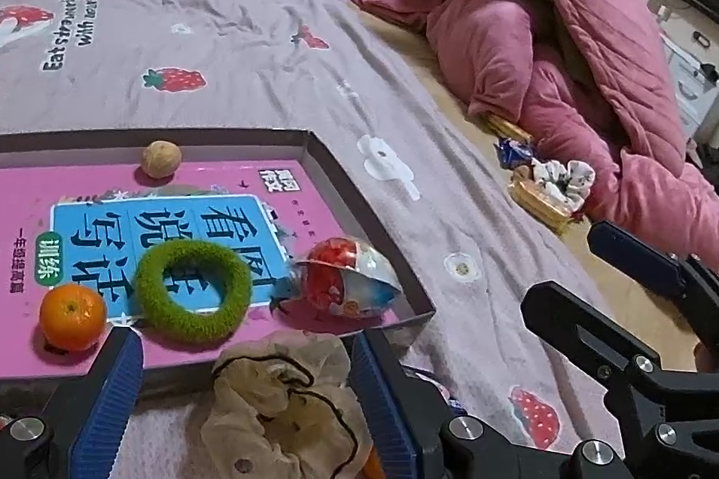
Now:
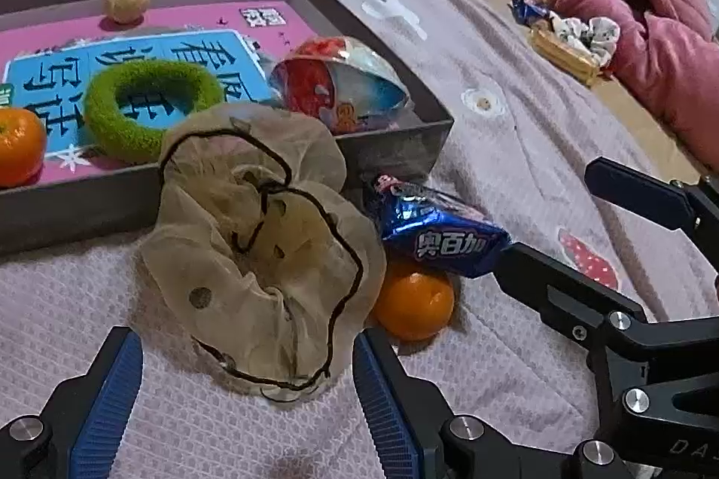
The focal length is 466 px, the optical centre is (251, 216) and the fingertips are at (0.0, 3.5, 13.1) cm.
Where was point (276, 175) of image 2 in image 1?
[301, 378]
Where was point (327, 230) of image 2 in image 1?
[334, 418]
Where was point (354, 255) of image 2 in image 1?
[352, 435]
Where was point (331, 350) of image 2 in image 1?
out of view
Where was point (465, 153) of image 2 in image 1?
[442, 328]
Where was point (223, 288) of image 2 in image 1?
[259, 459]
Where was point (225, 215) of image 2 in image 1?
[261, 404]
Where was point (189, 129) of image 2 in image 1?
[242, 353]
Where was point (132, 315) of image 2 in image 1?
[182, 467]
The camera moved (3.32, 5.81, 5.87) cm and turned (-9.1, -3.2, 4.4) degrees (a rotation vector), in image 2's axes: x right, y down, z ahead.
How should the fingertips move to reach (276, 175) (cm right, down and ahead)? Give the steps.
Match in image 1: (301, 378)
Lens distortion: too large to triangulate
Estimated depth ≈ 16.9 cm
Right of the camera = (x − centre x) × depth / focal length = (276 − 251) × 16.9 / 466 = 0.9 cm
Down from the camera = (y − centre y) × depth / focal length = (175 − 216) × 16.9 / 466 = -1.5 cm
From the fingertips = (right, down, depth) − fingertips = (0.9, -1.5, 16.9) − (0.0, 3.5, 13.1) = (0.9, -5.0, 3.8) cm
Between the fingers? no
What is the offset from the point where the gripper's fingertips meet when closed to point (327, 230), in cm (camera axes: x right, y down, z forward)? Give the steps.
Match in image 1: (334, 418)
Lens distortion: too large to triangulate
Estimated depth ≈ 18.0 cm
Right of the camera = (x − centre x) × depth / focal length = (327 − 251) × 18.0 / 466 = 2.9 cm
Down from the camera = (y − centre y) × depth / focal length = (230 − 216) × 18.0 / 466 = 0.5 cm
From the fingertips = (right, down, depth) − fingertips = (2.9, 0.5, 18.0) − (0.0, 3.5, 13.1) = (2.9, -3.0, 4.9) cm
Between the fingers? no
